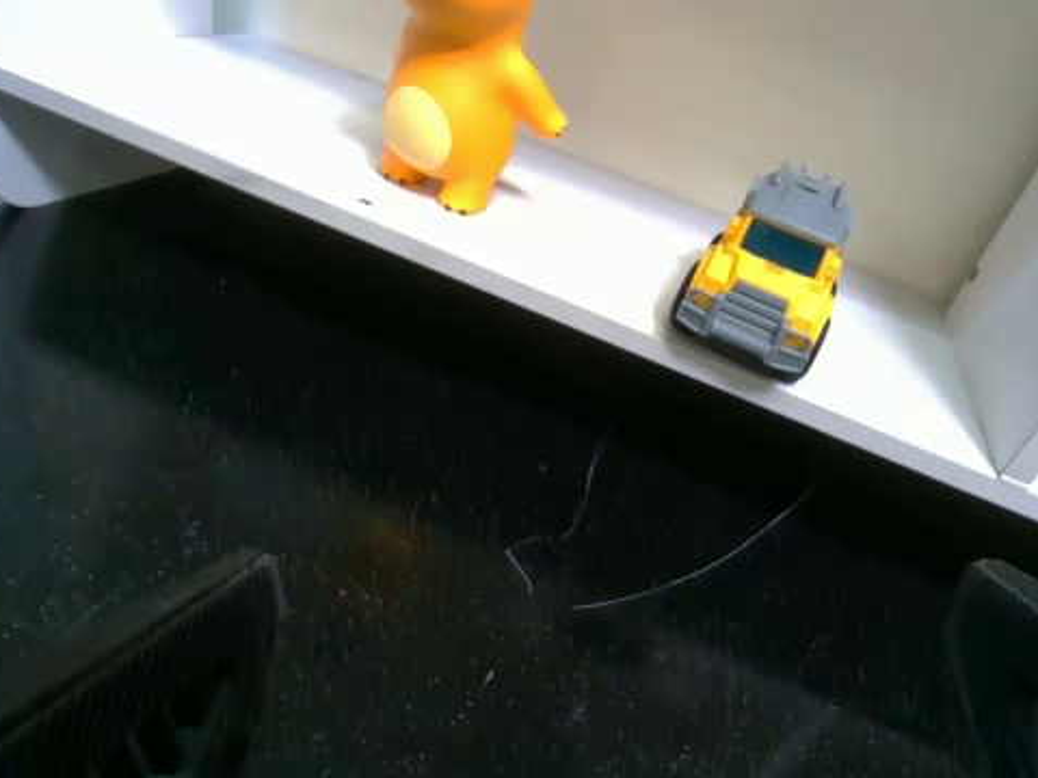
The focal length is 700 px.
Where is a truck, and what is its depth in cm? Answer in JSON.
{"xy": [770, 275], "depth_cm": 27.9}
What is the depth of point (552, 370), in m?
0.44
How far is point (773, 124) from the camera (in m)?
0.43
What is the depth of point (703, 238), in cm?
41.6
